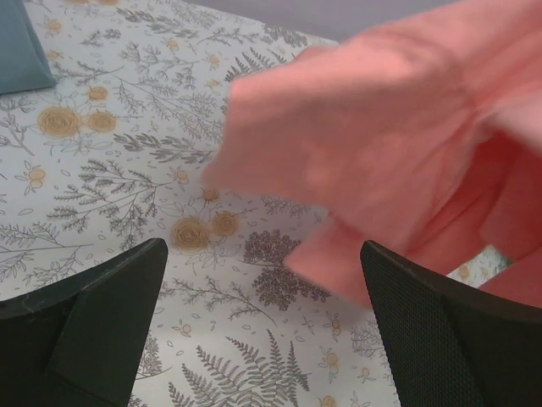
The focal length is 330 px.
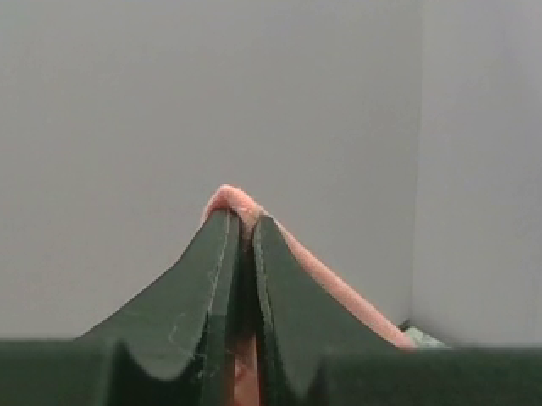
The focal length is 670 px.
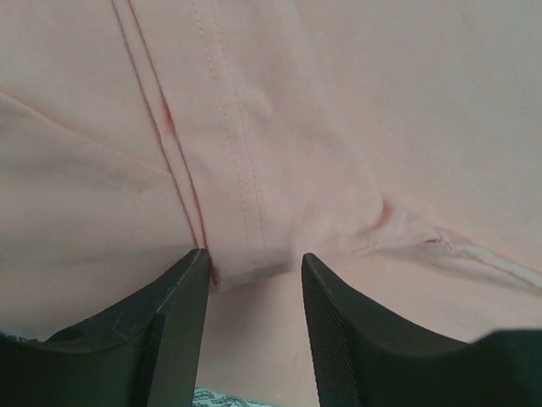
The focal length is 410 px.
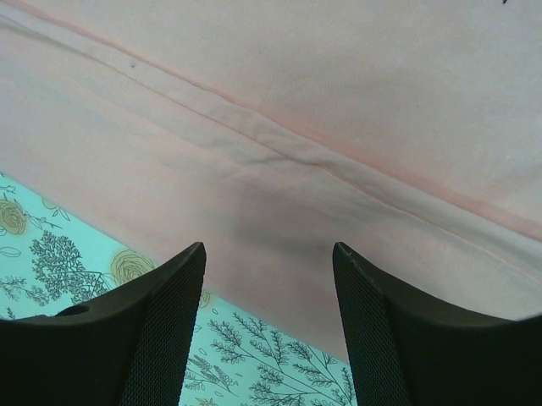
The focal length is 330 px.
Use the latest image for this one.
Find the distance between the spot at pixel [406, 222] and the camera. 6.5 in
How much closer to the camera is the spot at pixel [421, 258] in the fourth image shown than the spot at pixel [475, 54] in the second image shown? 32.1 in
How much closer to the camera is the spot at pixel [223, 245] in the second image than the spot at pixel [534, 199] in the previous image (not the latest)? 4.2 in
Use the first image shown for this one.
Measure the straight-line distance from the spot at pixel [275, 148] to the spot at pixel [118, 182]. 8.2 in
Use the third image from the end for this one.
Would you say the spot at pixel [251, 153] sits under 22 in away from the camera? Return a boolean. False
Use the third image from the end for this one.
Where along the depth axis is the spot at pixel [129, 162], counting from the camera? 30.4 in
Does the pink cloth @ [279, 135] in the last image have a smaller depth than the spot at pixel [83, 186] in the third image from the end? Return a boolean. True
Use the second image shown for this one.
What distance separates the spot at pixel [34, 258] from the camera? 28.8 in
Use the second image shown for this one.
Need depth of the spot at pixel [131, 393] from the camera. 1.5 in
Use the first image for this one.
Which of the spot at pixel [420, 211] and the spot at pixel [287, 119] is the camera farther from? The spot at pixel [420, 211]
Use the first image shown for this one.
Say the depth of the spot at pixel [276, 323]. 13.5 in
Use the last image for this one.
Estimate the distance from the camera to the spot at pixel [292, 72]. 6.2 in
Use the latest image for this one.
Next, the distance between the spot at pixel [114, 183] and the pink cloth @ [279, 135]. 4.3 in
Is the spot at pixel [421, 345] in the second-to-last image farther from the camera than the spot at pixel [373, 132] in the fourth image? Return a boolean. False
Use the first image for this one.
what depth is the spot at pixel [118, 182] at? 13.5 in
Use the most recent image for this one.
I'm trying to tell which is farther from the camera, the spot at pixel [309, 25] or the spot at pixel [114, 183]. The spot at pixel [114, 183]
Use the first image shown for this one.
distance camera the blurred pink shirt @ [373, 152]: 8.3 in
